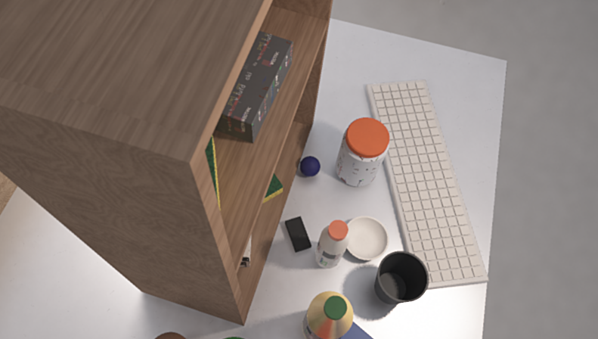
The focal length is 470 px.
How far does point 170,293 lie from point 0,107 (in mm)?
496

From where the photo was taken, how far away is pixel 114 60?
0.27 meters

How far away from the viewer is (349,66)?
40.48 inches

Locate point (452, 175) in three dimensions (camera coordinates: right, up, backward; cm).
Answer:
(29.5, -1.2, -90.8)

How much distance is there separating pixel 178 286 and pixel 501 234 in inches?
63.06

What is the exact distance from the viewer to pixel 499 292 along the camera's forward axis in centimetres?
178.3

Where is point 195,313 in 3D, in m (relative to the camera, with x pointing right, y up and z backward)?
(-0.173, -0.241, -0.782)

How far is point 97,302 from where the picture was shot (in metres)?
0.78

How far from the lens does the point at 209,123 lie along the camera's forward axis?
25.7 cm

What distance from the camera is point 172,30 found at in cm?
28.0

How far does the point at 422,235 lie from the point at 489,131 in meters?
0.29

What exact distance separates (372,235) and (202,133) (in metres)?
0.65

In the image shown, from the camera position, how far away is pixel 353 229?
0.85 m

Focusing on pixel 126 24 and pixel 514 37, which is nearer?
pixel 126 24

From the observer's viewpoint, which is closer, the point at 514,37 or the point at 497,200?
the point at 497,200

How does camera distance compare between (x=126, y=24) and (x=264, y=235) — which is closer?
(x=126, y=24)

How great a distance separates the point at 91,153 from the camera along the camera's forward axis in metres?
0.27

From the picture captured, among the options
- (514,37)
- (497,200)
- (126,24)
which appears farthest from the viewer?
(514,37)

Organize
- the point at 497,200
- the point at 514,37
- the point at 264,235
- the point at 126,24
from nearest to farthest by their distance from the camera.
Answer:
the point at 126,24, the point at 264,235, the point at 497,200, the point at 514,37

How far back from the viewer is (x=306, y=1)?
656 millimetres

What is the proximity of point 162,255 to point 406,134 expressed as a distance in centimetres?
60.8

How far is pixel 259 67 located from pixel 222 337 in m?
0.45

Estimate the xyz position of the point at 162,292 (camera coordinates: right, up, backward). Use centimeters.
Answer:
(-20.8, -18.8, -71.5)
